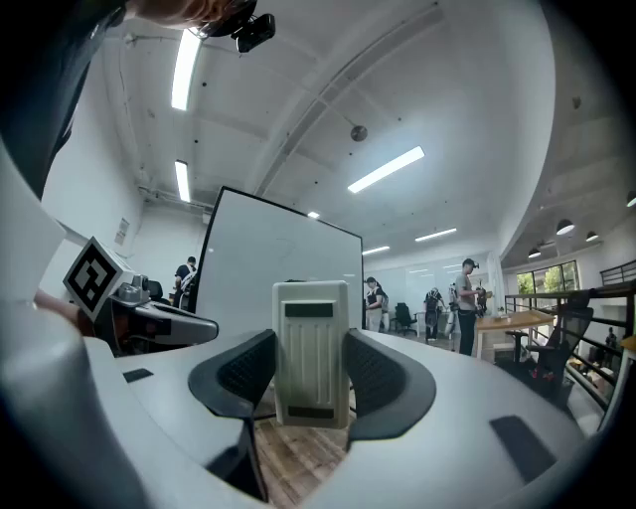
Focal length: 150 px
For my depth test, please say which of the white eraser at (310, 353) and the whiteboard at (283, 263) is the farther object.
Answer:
The whiteboard.
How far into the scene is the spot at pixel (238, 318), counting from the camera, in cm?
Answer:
69.3 cm.
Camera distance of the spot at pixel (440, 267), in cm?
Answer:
410.3 cm.
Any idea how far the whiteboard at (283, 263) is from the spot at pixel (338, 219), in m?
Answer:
4.053 m.
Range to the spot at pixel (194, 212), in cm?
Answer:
343.4 cm.
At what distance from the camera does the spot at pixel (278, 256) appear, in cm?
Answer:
89.9 cm.
